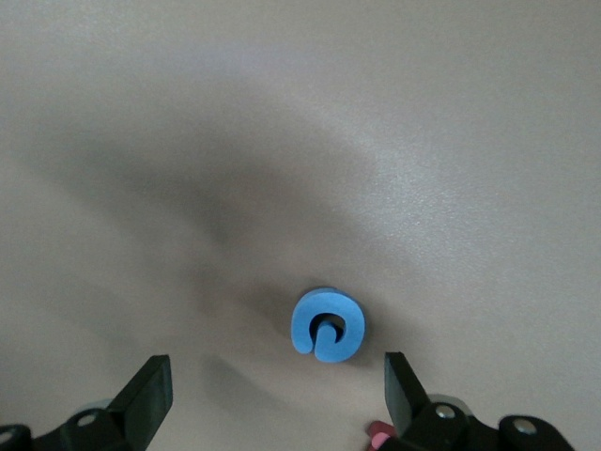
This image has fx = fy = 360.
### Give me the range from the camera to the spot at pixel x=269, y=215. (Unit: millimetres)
155mm.

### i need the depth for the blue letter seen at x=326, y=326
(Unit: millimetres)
154mm.

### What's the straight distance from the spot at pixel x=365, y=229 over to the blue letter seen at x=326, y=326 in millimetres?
44mm.

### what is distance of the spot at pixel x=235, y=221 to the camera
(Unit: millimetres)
155mm.

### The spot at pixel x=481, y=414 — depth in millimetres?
166mm.

